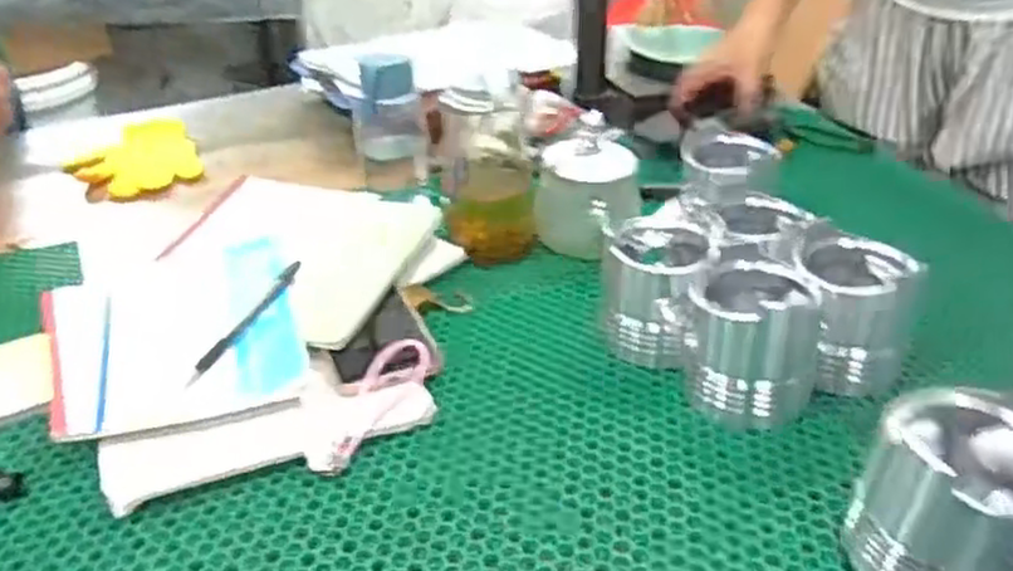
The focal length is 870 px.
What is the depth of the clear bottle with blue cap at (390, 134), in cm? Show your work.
Opposite edges: (383, 53), (397, 197)
True span ≈ 13.9 cm
Apparent span = √((397 − 383)² + (197 − 53)²) = 145 px
Depth = focal length × true span / apparent span = 870 × 13.9 / 145 = 83.4 cm
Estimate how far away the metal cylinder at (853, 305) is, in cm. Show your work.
Opposite edges: (860, 236), (860, 397)
True span ≈ 11.5 cm
Apparent span = 397 − 236 = 161 px
Depth = focal length × true span / apparent span = 870 × 11.5 / 161 = 62.1 cm
